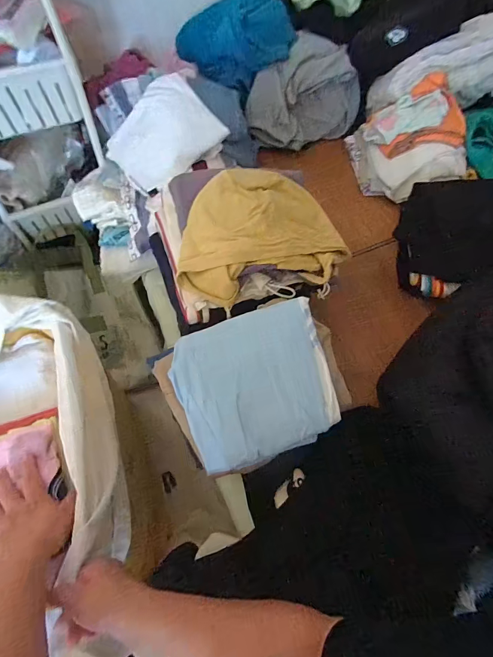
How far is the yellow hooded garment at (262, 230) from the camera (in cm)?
57.9
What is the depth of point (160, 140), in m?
0.733
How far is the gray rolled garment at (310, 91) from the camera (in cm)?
91.5
